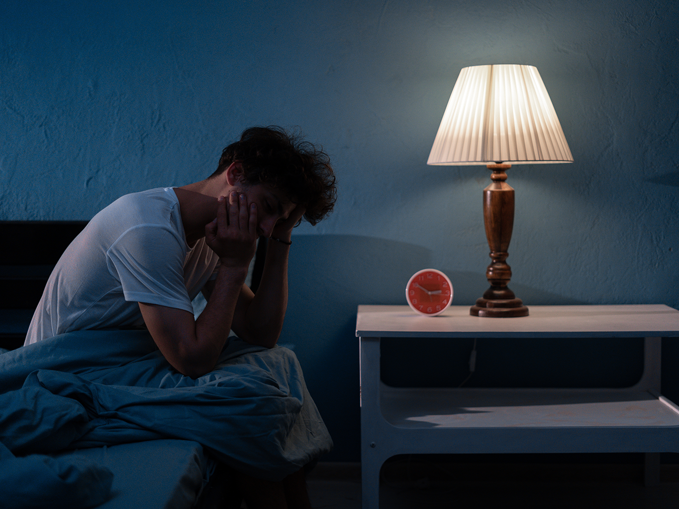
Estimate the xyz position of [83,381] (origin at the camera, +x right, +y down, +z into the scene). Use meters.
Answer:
(-0.46, 0.23, 1.05)

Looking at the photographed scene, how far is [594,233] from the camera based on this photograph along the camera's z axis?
1830 millimetres

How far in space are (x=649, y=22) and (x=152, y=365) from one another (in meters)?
1.71

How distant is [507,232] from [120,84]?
4.18 ft

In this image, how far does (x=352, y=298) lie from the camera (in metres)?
1.89

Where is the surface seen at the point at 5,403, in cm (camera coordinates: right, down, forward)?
(-53, 24, 93)

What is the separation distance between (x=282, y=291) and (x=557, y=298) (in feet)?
2.98

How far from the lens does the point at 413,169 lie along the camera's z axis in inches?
72.7

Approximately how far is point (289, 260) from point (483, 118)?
2.44 feet

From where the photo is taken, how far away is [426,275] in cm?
166

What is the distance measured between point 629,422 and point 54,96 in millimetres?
1909

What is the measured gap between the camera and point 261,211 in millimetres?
1269

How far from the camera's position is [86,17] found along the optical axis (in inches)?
73.1

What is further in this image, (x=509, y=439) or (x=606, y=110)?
(x=606, y=110)

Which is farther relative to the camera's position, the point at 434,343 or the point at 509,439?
the point at 434,343

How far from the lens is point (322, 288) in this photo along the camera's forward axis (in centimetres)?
189

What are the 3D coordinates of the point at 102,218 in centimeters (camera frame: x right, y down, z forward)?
(-49, -7, 121)

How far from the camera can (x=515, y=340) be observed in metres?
1.88

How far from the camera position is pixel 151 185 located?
1.88 m

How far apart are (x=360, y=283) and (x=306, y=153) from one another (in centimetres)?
66
